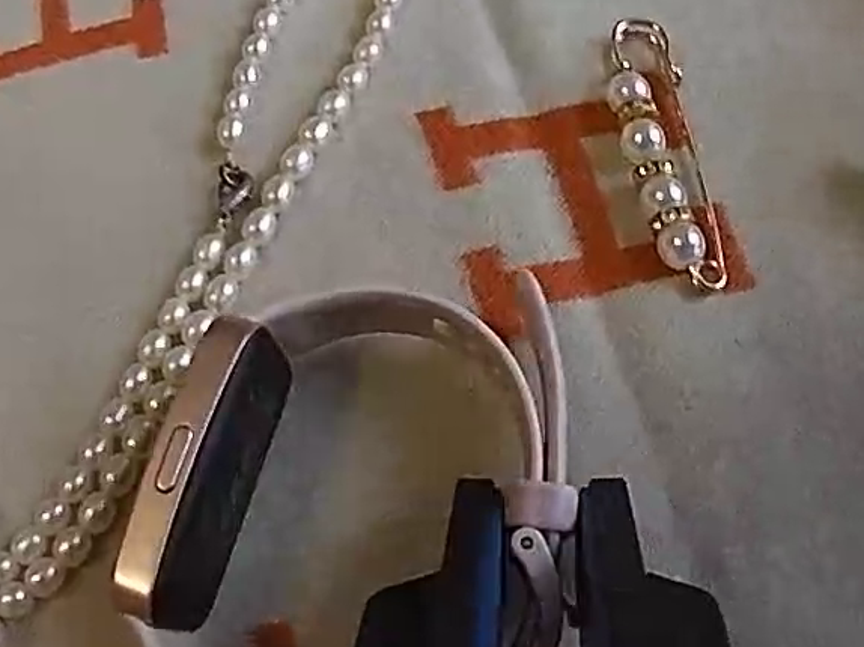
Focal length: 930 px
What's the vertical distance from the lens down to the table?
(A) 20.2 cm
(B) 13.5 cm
B
